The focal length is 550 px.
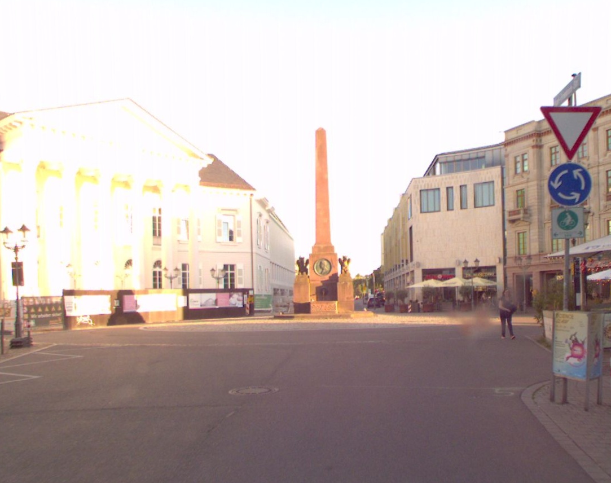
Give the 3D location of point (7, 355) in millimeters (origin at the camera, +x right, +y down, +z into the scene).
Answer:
(-8909, 3414, 16813)

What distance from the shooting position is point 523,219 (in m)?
50.0

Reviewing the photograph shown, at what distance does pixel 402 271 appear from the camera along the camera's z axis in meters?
73.6

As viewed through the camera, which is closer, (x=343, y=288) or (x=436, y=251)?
(x=343, y=288)

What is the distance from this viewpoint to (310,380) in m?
9.33

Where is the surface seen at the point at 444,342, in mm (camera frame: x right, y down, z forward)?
(4271, 3040, 16226)

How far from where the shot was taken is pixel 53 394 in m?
9.07

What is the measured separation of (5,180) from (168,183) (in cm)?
1260

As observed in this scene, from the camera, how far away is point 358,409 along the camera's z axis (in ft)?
22.7

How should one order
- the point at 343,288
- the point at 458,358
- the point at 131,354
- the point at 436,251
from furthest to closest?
the point at 436,251 > the point at 343,288 > the point at 131,354 > the point at 458,358

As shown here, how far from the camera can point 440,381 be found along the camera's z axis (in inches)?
357

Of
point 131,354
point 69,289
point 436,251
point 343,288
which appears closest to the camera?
point 131,354

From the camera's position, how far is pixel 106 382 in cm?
1006

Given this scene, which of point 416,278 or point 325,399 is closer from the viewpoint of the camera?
point 325,399

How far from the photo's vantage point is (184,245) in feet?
186

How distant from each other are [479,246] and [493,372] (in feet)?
156

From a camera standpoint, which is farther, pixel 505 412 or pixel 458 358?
pixel 458 358

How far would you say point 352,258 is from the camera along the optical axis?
3400 cm

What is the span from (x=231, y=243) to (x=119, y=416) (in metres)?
52.6

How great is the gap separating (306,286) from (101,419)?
1019 inches

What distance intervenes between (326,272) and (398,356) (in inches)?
796

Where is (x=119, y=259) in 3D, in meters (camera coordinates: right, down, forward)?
(-16.54, 1.75, 50.37)

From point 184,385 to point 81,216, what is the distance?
140 feet
